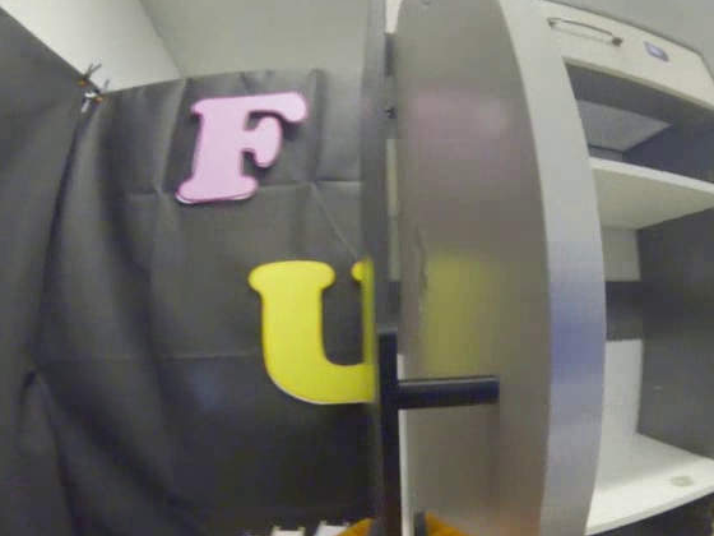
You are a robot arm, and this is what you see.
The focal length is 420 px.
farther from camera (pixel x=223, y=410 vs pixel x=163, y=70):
pixel x=163, y=70
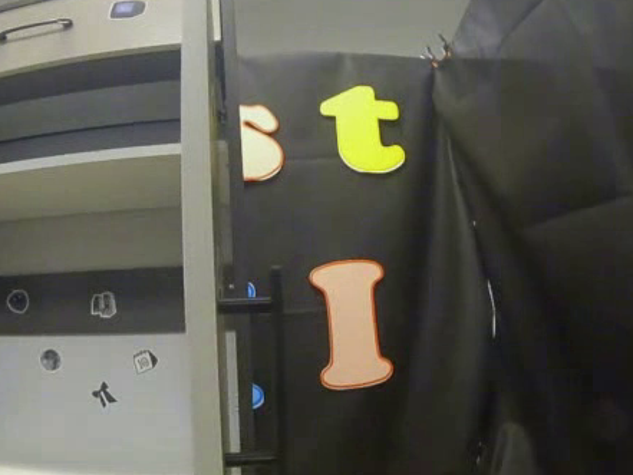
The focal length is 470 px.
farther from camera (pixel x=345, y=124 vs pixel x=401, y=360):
pixel x=345, y=124
